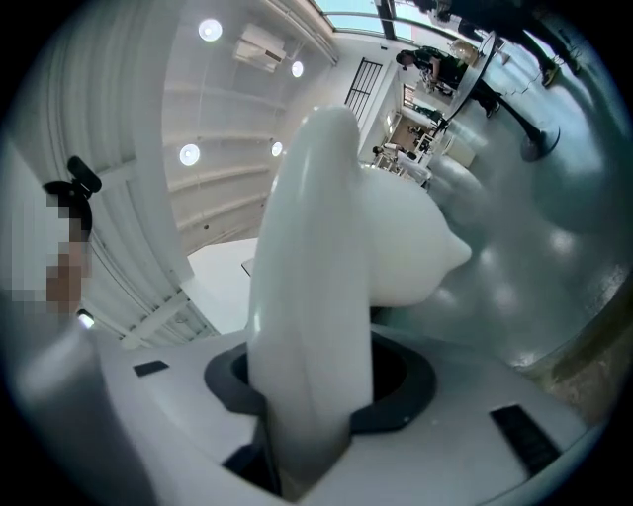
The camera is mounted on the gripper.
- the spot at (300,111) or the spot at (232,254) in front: The spot at (232,254)
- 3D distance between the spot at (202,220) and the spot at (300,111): 5.79 meters
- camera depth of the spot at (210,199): 4.85 meters
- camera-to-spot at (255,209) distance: 7.12 meters
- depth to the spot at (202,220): 4.90 meters
